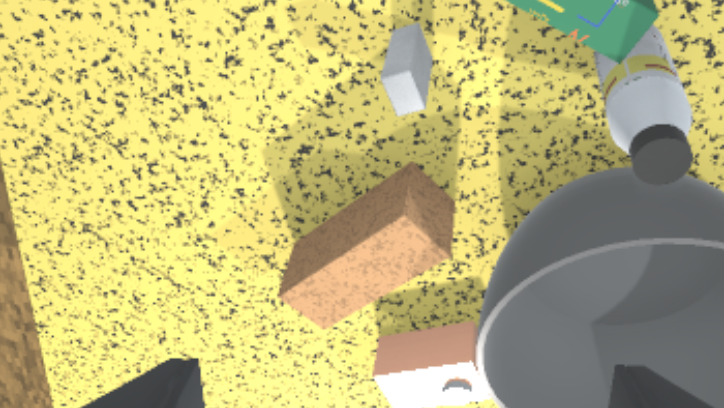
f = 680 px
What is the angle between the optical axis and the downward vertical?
approx. 41 deg
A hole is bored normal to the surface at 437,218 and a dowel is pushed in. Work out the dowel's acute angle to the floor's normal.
approx. 90 deg
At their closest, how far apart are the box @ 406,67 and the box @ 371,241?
approx. 79 mm
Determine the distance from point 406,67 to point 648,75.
approx. 136 mm
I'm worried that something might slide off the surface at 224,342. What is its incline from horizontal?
approx. 0 deg
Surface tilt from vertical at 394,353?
approx. 0 deg
